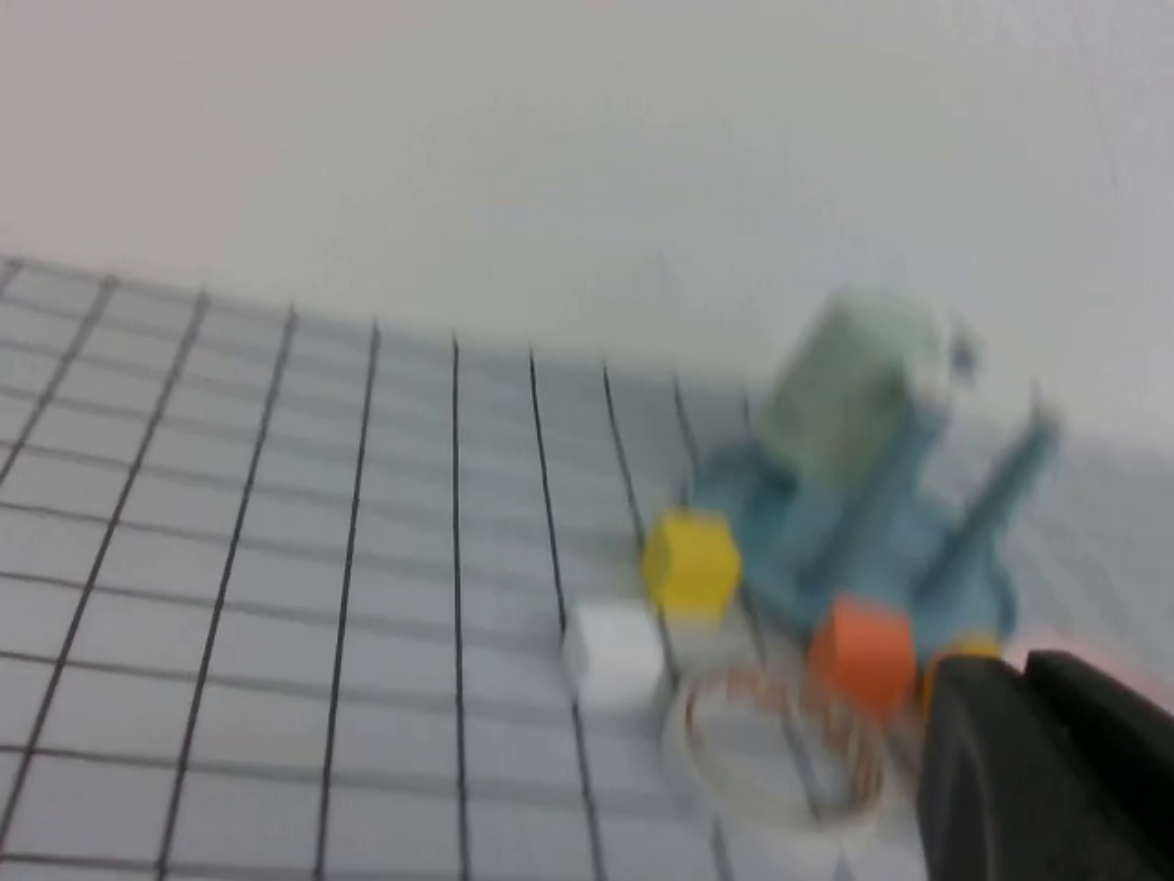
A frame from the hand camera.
If a sheet were pulled sideways across the picture so it covered the orange block near <863, 656> before the white block near <613, 652>, which side would it come from, right or left? Format: JSON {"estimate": "right"}
Suppose someone at the camera is told the white block near <613, 652> is leftward of the orange block near <863, 656>. Were they told the truth? Format: JSON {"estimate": "yes"}
